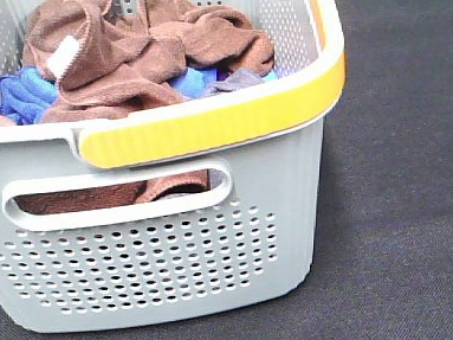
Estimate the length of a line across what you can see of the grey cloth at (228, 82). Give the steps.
Physical size ≈ 4.9 cm
Edge pixels: (205, 89), (257, 74)
Size in the image = √((257 - 205)² + (89 - 74)²) = 54 px
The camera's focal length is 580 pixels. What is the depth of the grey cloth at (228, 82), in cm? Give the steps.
Distance = focal length × physical size / size in the image = 580 × 4.9 / 54 = 52.6 cm
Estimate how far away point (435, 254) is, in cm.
45.2
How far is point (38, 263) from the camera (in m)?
0.36
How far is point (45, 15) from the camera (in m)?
0.55
